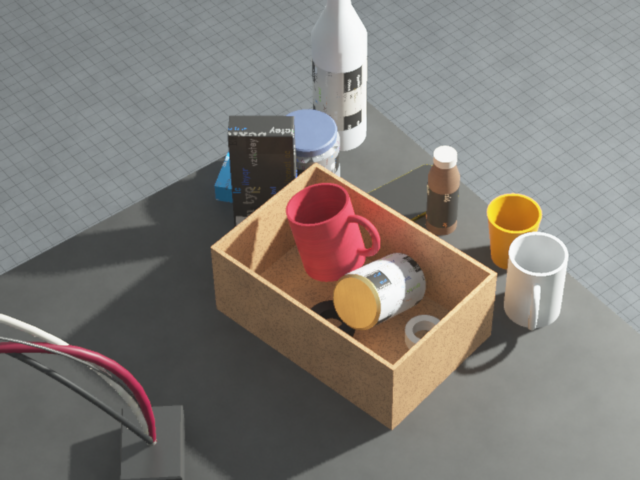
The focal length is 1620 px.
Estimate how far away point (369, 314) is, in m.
2.024
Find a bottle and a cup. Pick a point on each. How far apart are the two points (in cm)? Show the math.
Bottle: pixel (443, 192), depth: about 215.5 cm
Cup: pixel (510, 223), depth: about 218.1 cm
Difference in the image plane: about 10.1 cm
Depth difference = 218.1 - 215.5 = 2.6 cm
Distance = sqrt(difference in the image plane^2 + depth difference^2) = sqrt(10.1^2 + 2.6^2) = 10.4 cm
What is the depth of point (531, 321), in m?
2.040
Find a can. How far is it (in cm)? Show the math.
Position in the image: (379, 291)
Opposite edges: (337, 311), (421, 269)
Size in the image = sqrt((421 - 337)^2 + (311 - 269)^2) = 94 px
Physical size: about 12.5 cm
Distance = focal length * physical size / size in the image = 1620 * 12.5 / 94 = 215.4 cm
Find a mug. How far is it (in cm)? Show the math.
Position in the image: (328, 232)
Opposite edges: (305, 188), (352, 271)
Size in the image = sqrt((352 - 305)^2 + (271 - 188)^2) = 95 px
Physical size: about 12.2 cm
Distance = focal length * physical size / size in the image = 1620 * 12.2 / 95 = 208.0 cm
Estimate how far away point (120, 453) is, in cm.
193.5
